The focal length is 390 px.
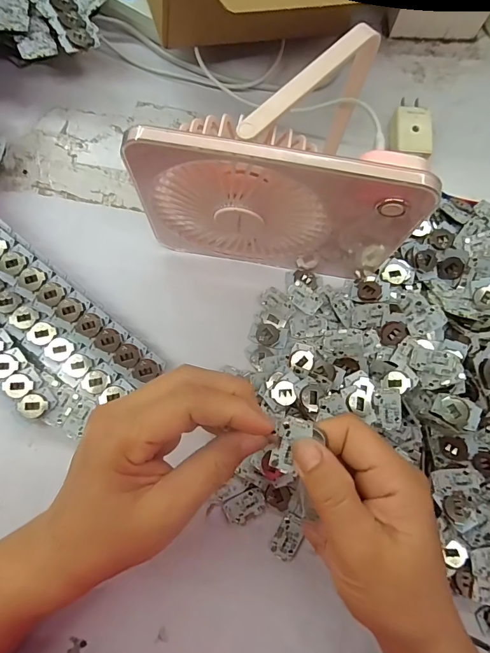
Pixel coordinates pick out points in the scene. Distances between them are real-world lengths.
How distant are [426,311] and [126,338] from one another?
0.23 meters

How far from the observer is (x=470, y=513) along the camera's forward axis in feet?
0.88

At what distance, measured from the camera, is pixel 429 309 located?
0.984 ft

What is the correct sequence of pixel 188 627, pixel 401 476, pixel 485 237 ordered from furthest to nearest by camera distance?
pixel 485 237 > pixel 188 627 > pixel 401 476

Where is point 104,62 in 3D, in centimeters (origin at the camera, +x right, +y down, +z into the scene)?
(-13.3, -24.9, 36.5)

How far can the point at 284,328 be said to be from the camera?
0.31 metres

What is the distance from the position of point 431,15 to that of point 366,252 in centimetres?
26.5

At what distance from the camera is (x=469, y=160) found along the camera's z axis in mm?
360

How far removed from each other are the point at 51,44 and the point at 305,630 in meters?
0.50

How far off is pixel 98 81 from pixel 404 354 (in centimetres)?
36.6

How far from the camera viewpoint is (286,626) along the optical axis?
269mm

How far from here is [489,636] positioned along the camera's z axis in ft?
0.88

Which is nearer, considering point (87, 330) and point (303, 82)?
point (303, 82)

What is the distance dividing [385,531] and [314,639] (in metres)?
0.15

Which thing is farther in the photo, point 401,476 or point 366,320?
point 366,320

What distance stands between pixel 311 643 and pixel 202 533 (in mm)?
105

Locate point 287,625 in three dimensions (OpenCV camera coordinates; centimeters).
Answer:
(2.9, 20.8, 26.9)

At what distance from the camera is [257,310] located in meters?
0.32

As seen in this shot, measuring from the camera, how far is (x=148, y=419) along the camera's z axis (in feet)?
0.59

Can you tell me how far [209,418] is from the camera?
18.4 cm

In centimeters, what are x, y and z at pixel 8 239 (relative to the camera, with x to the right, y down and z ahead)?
(-17.7, -6.5, 28.9)

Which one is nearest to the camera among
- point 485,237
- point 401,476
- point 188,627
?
point 401,476

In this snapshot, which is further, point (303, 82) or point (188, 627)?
point (188, 627)
